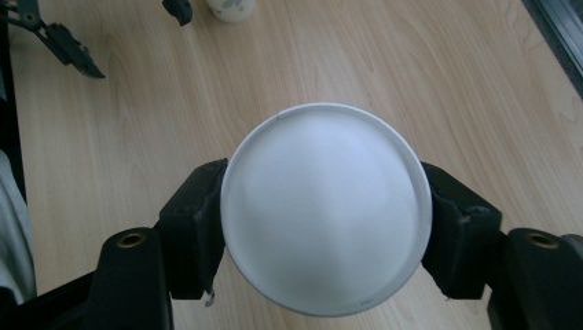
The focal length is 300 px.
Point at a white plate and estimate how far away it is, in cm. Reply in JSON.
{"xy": [326, 197], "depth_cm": 7.8}
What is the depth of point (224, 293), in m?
0.29
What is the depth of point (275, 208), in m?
0.08
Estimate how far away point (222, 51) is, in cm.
35.1
